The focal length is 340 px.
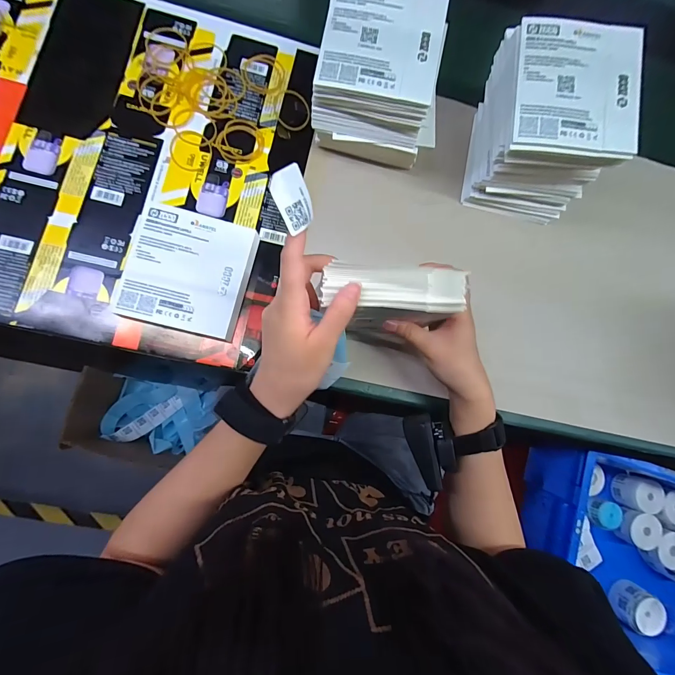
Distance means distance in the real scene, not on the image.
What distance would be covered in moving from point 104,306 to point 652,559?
3.192 ft

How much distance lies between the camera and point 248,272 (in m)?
0.360

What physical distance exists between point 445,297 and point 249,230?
0.222 meters

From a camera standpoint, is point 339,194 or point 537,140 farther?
point 339,194

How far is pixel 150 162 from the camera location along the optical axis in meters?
0.379

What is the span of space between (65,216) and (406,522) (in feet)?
1.469

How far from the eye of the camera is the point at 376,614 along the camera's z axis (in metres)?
0.179

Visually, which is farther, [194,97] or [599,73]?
[194,97]

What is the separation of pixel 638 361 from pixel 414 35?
551mm

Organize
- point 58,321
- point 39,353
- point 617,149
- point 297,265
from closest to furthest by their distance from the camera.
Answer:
point 297,265 → point 617,149 → point 58,321 → point 39,353

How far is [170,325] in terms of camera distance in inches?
13.34

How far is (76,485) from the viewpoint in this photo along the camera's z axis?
108.2cm

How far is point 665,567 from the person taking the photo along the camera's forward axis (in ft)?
1.931

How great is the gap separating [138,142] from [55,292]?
0.183 m

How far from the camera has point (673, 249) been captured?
0.474m

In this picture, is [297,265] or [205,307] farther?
[205,307]

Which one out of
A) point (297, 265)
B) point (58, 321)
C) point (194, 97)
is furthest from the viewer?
point (194, 97)

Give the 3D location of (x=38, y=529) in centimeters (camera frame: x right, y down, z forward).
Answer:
(-86.7, 56.0, 99.6)

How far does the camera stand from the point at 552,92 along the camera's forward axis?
0.305m

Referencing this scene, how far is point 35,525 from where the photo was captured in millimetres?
998

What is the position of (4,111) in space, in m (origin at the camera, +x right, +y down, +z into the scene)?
(-0.349, -0.237, 0.371)

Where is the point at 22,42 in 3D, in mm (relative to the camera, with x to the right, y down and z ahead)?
(-341, -320, 385)

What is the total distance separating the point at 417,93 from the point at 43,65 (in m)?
0.407
